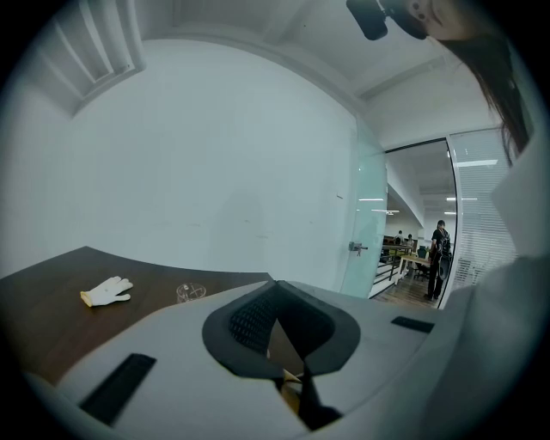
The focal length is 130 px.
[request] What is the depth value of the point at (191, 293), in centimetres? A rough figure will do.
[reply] 43 cm
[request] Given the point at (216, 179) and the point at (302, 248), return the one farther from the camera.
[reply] the point at (302, 248)
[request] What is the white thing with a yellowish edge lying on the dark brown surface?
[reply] It's a glove.
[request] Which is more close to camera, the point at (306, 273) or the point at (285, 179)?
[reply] the point at (285, 179)
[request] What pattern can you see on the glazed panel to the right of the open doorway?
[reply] It has thin, closely spaced horizontal lines, like blinds.
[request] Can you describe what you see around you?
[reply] I'm looking through a round fisheye view at a room with pale walls and a dark brown tabletop, on which a white glove and a small clear object are lying. In front of me is a pale surface with a dark, rounded opening, and part of a person shows at the upper right. Beyond an open glass door, someone in dark clothes is standing in a work area with tables.
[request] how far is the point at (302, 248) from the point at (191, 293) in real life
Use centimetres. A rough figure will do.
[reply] 80 cm
